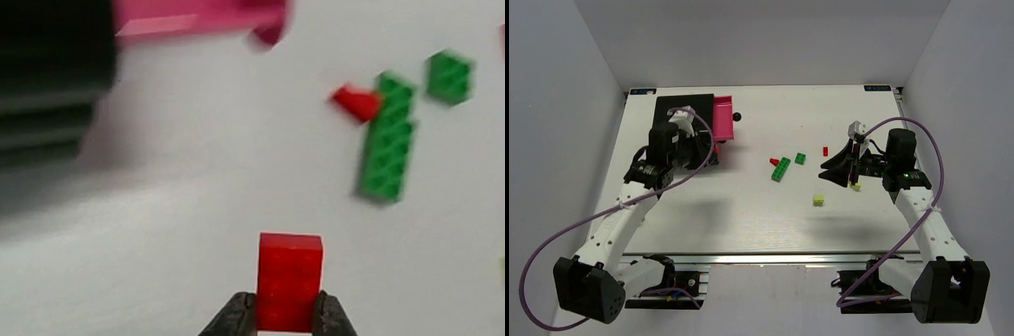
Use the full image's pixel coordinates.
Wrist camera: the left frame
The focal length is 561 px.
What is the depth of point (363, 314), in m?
0.406
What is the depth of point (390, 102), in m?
0.414
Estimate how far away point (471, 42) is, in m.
0.471
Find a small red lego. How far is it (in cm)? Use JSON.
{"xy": [290, 280], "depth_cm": 13.9}
